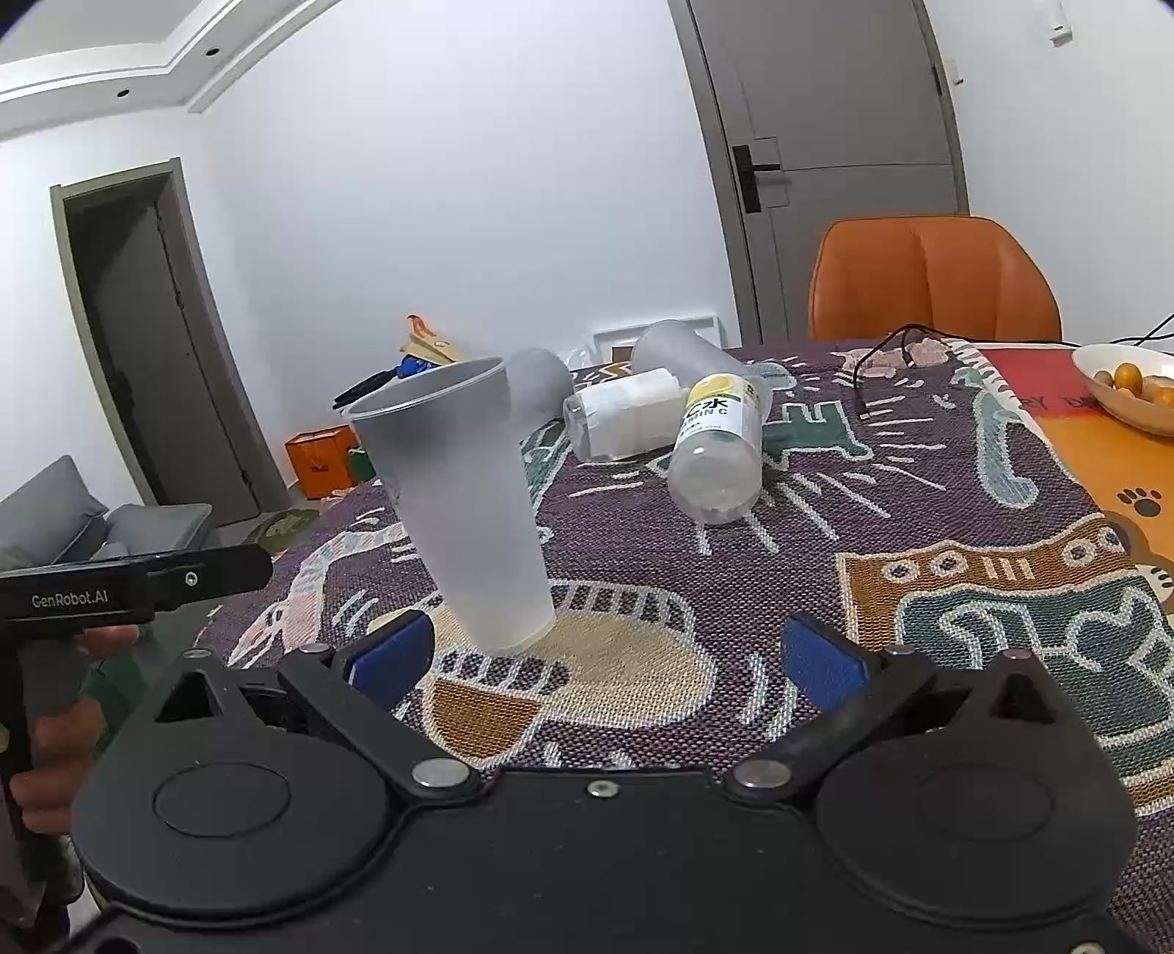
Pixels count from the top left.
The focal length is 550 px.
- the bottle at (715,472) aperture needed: 56 mm
